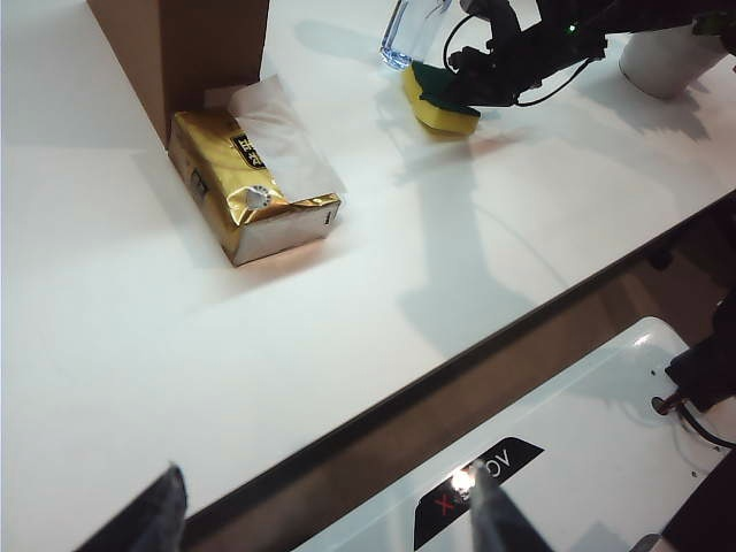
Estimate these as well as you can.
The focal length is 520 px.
Q1. I want to point straight at the brown cardboard box at 179,48. In my camera view, up or down?
A1. up

Q2. Depth to the brown cardboard box at 179,48, please. (in cm) No need to be exact. Just the number.
A2. 42

Q3. The brown cardboard box at 179,48 sideways from the fingers: how far in cm? No need to be exact. Just the number. Use signs: + is left.
A3. +15

Q4. In a straight line, how far is the tissue pack from the fingertips in cm? No need to be exact. Just the number.
A4. 36

